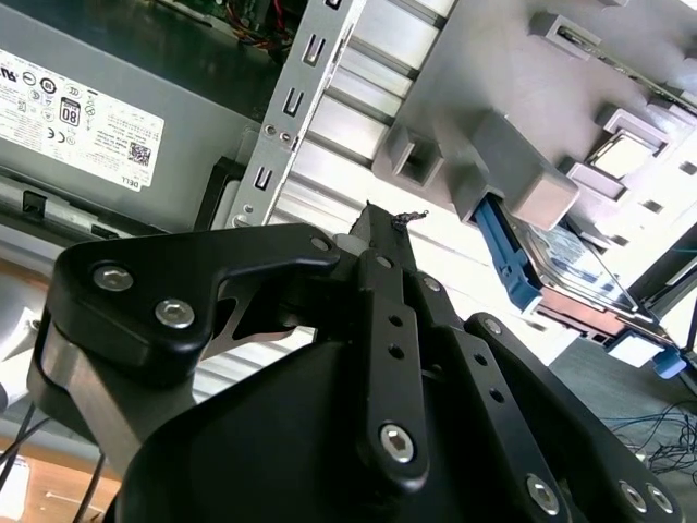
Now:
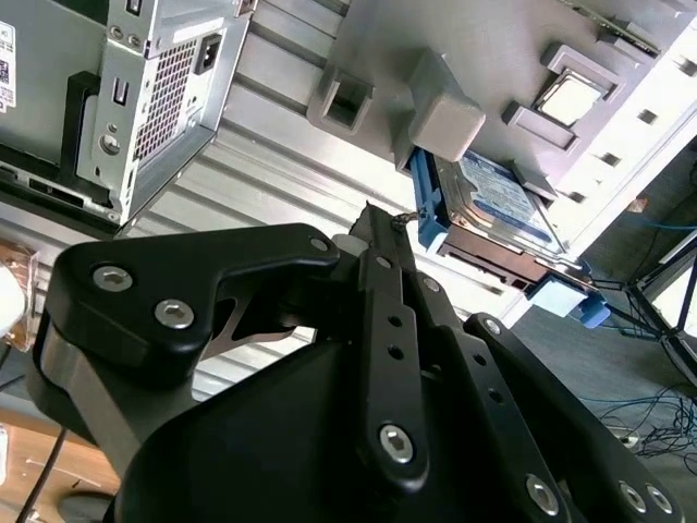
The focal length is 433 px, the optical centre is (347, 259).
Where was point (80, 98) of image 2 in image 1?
[221, 182]
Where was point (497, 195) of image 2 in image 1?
[564, 249]
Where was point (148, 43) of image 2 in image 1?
[297, 138]
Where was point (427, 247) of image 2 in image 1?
[523, 309]
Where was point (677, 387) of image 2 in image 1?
[683, 404]
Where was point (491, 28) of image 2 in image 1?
[551, 93]
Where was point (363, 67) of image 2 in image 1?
[429, 125]
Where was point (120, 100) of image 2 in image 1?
[261, 186]
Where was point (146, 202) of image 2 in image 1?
hidden
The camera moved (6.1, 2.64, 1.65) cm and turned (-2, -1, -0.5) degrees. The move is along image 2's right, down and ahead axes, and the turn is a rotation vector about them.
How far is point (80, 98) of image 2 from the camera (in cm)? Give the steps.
Same point in image 1: (221, 182)
Lens distortion: small
Without the rotation = (221, 182) rotated by (2, 1, 0.5) degrees = (229, 166)
Parallax in x = 229 − 80 = 149 px
Pixels from centre = 229 − 347 = -118 px
Depth = (focal length × move right − pixels from centre × move ahead) ÷ parallax = (433 × 6.1 − (-118) × 1.65) ÷ 149 = (2641.3 − (-194.7)) ÷ 149 = 2836 ÷ 149 = 19.0 cm
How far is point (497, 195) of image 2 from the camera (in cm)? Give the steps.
Same point in image 1: (564, 249)
Lens distortion: small
Without the rotation = (564, 249) rotated by (2, 1, 0.5) degrees = (574, 236)
Parallax in x = 574 − 497 = 77 px
Pixels from centre = 574 − 347 = 227 px
Depth = (focal length × move right − pixels from centre × move ahead) ÷ parallax = (433 × 6.1 − 227 × 1.65) ÷ 77 = (2641.3 − 374.55) ÷ 77 = 2266.75 ÷ 77 = 29.4 cm
